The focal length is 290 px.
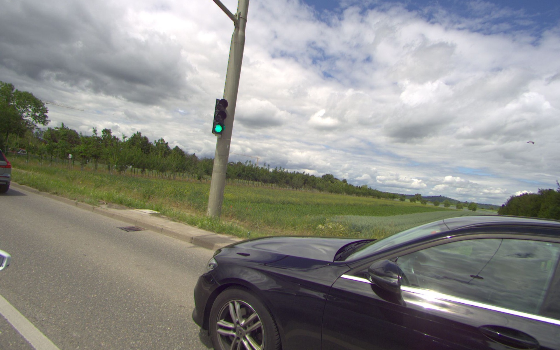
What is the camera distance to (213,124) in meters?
7.13

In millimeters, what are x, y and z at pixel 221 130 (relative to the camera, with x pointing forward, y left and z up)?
(7264, 1503, 1263)

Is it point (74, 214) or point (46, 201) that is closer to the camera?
point (74, 214)

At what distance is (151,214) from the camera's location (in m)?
8.28

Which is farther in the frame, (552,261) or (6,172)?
(6,172)

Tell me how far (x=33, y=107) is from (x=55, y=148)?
2301cm

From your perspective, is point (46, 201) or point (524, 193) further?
point (524, 193)

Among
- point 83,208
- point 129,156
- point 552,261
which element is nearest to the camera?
point 552,261

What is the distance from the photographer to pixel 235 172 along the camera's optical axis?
62.2 meters

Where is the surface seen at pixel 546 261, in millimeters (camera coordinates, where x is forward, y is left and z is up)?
(1723, -1588, -453)

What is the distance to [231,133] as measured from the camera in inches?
298

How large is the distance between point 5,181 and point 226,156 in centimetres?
703

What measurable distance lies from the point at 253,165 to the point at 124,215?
197 ft

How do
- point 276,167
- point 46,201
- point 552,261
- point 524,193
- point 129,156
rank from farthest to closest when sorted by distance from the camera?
1. point 276,167
2. point 524,193
3. point 129,156
4. point 46,201
5. point 552,261

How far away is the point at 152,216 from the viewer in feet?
26.0

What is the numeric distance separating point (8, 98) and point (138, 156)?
26.9 metres

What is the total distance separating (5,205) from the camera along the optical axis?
7.53m

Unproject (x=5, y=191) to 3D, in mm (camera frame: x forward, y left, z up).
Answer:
(9261, 8885, -279)

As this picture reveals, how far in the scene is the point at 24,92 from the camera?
50.3 m

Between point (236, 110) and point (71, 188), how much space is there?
7439 mm

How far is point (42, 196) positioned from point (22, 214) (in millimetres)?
3864

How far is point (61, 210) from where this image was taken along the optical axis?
7.87 meters

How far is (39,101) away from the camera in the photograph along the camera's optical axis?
5262 cm
